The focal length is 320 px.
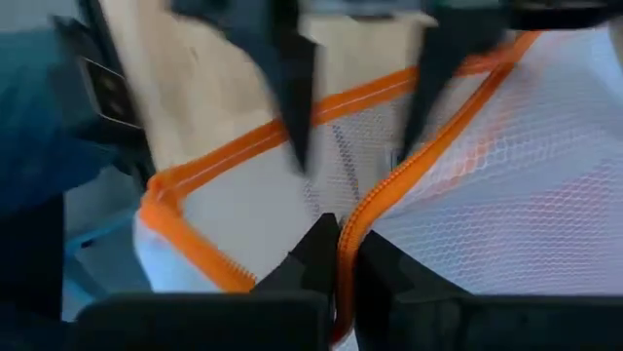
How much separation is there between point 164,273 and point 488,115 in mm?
213

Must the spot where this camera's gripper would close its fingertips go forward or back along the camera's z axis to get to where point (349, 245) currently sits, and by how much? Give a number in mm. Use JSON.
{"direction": "back", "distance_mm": 25}

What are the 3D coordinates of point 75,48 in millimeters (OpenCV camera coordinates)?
(-160, -88, 212)

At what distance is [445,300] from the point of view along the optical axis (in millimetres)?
40

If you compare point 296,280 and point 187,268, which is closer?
point 296,280

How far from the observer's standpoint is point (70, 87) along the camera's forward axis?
19.4 centimetres

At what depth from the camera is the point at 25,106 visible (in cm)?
37.5

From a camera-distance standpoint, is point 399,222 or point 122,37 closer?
point 399,222

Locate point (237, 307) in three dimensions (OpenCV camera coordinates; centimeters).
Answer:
(-0.8, 1.4, 3.4)

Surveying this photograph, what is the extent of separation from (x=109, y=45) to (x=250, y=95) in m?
0.123

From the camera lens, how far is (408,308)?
0.052m

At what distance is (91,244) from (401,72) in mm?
1041

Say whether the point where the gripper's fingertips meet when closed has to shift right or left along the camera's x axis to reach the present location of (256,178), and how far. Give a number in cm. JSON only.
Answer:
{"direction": "left", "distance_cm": 4.4}

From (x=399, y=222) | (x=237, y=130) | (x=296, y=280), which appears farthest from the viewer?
(x=237, y=130)

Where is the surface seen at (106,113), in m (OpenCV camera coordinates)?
(-0.132, -0.041, 0.201)

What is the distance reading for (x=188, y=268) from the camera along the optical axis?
0.190 meters

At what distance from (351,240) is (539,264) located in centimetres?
16.0

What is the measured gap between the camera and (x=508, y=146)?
6.85 inches

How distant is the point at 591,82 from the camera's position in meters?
0.190

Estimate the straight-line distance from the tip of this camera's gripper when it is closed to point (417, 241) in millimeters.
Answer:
85

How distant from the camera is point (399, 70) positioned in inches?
9.43

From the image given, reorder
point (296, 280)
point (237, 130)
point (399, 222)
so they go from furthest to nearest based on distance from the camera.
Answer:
point (237, 130), point (399, 222), point (296, 280)

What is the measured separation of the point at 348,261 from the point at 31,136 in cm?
47.5

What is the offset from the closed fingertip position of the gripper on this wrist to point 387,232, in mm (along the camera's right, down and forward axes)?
(33, 13, 70)

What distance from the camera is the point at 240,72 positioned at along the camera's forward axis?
9.62 inches

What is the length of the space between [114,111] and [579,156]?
0.291 meters
